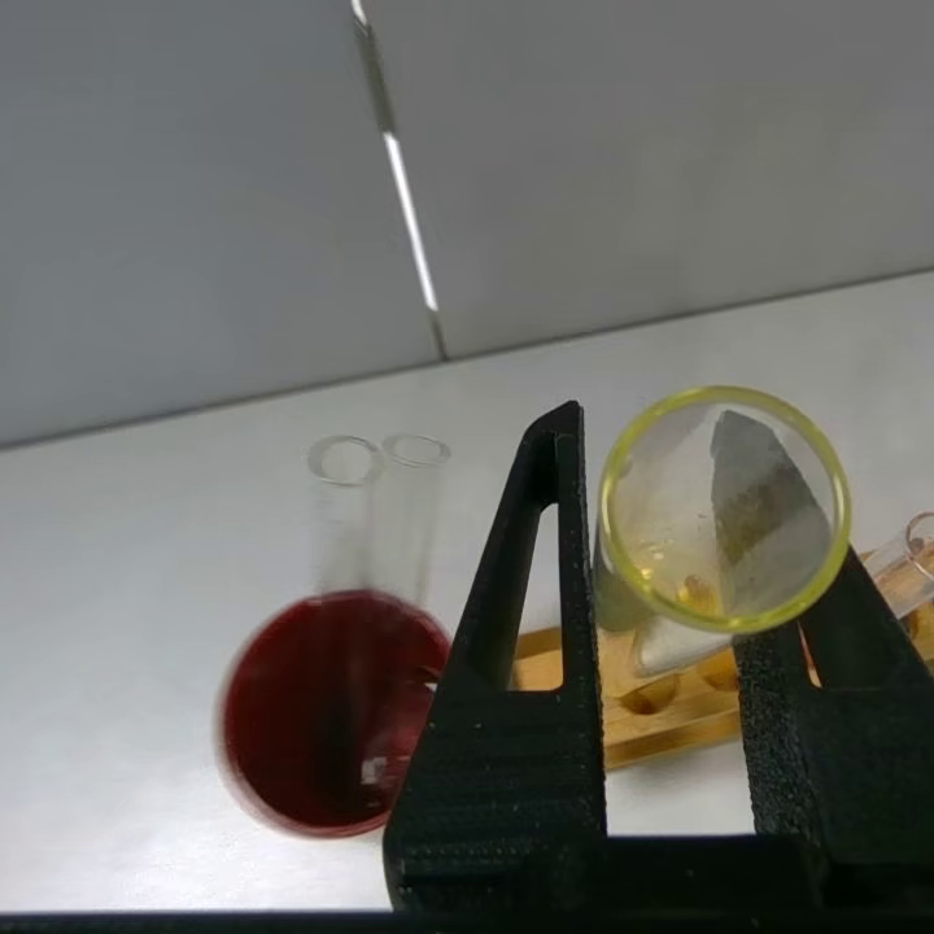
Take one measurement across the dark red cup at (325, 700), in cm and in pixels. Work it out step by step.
Physical size ≈ 8.2 cm
Opposite edges: (277, 825), (369, 590)
Apparent size = √((369 - 277)² + (825 - 590)²) = 252 px
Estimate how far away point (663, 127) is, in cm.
33.8
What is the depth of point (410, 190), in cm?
33.9
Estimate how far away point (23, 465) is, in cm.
43.2
